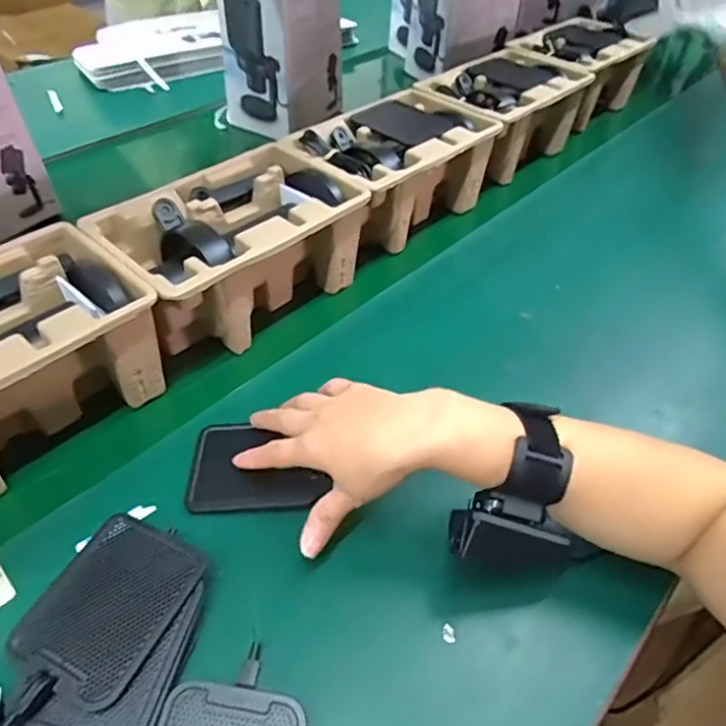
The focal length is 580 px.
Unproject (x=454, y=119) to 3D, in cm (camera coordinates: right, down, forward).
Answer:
(10.7, -28.3, 67.2)

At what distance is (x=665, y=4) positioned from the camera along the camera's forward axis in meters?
1.011

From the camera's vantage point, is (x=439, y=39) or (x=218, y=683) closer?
(x=218, y=683)

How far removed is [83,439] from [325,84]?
0.652 meters

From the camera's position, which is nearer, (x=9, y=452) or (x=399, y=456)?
(x=399, y=456)

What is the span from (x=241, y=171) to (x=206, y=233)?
4.87 inches

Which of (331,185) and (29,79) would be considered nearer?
(331,185)

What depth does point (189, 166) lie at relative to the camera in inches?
60.93

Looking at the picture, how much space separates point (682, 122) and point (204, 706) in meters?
1.160

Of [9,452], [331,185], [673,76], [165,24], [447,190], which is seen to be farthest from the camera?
[673,76]

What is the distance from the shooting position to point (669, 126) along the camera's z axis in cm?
105.2

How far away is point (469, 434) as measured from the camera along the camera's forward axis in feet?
1.099

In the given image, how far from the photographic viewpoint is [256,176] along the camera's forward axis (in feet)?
1.864

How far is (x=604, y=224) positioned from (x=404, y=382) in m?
0.358

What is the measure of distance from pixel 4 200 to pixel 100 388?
27.5 cm

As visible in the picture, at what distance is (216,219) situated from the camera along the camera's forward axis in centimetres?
54.2

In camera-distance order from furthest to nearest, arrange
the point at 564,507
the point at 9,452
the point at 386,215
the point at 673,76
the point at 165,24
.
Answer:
the point at 673,76 > the point at 165,24 > the point at 386,215 > the point at 9,452 > the point at 564,507

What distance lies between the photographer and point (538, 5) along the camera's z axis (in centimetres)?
125.8

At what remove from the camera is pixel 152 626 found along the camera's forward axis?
1.117ft

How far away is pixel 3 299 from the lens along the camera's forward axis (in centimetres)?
46.6

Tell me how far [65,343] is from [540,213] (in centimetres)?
55.6

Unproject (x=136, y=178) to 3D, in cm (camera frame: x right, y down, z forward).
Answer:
(-60.8, -49.5, 154.8)

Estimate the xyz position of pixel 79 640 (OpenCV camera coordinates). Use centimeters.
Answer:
(-16.4, 16.0, 33.3)
